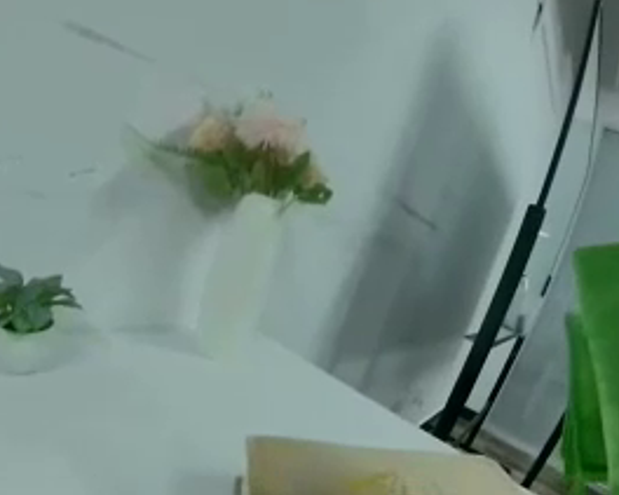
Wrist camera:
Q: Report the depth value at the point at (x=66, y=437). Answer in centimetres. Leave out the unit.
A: 21.1
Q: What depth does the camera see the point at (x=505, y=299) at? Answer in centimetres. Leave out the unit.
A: 67.0
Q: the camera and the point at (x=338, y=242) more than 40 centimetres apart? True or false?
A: true
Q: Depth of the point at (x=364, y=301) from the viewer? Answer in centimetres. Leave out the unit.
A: 86.2
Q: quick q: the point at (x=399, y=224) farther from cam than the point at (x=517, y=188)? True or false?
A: false
